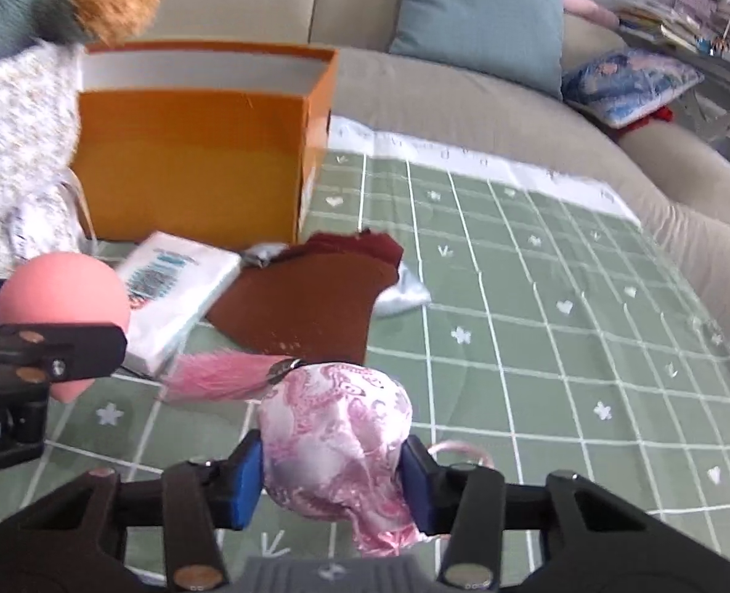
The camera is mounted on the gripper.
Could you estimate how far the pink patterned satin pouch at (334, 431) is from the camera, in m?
I'd say 0.128m.

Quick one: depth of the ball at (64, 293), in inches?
Estimated at 5.0in.

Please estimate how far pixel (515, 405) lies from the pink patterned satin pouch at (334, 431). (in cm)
It comes to 15.5cm.

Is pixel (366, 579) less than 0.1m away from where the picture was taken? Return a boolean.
True

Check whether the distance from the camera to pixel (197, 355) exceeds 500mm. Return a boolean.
False

